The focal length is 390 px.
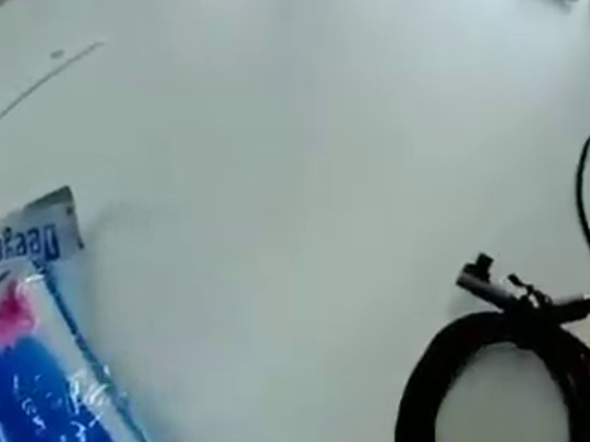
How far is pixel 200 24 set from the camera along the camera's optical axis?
30.7cm

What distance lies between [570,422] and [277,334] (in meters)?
0.131

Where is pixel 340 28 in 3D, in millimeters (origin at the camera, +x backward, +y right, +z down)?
(-300, 26, -162)

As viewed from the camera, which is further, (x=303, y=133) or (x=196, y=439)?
(x=303, y=133)

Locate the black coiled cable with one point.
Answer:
[511,400]

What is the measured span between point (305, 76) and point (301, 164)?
85 mm

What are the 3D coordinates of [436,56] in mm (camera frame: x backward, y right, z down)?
(-281, 101, -137)

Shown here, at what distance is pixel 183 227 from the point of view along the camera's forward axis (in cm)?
18.1

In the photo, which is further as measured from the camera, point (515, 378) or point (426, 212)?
point (426, 212)

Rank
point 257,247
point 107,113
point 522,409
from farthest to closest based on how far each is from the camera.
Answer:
1. point 107,113
2. point 257,247
3. point 522,409

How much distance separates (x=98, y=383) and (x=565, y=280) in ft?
0.709

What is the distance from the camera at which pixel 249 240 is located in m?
0.175

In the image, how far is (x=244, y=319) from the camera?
0.503 ft

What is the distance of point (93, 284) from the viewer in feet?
0.540

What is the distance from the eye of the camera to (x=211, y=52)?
27.6cm

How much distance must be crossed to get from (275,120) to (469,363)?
166 mm

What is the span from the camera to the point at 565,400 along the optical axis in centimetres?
12.2

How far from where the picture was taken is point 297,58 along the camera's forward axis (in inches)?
10.52
